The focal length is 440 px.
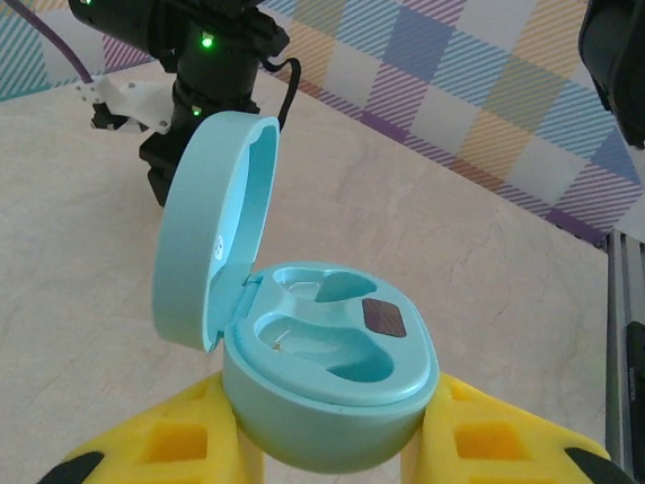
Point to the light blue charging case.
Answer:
[328,369]

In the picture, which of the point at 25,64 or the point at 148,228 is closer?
the point at 148,228

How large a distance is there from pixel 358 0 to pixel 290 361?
0.731 m

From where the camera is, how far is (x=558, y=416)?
388 mm

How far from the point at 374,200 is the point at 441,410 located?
0.492 m

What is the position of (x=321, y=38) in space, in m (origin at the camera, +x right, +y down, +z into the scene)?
(-0.001, -0.343, 0.740)

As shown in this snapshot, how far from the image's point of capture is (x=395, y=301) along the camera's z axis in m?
0.100

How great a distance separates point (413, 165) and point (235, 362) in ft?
1.985

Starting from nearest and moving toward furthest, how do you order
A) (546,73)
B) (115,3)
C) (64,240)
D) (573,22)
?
(115,3) < (64,240) < (573,22) < (546,73)

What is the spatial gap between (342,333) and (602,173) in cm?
69.7

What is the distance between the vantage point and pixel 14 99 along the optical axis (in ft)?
1.660

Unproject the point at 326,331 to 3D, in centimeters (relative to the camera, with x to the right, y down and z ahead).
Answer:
(0.1, 1.7, 8.4)

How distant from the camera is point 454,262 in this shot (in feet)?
1.661

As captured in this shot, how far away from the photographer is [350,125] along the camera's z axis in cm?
68.0

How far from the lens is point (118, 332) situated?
1.108ft

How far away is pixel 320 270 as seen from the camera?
0.361ft

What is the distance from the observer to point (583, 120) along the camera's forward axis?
61.5 cm

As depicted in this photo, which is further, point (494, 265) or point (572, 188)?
point (572, 188)
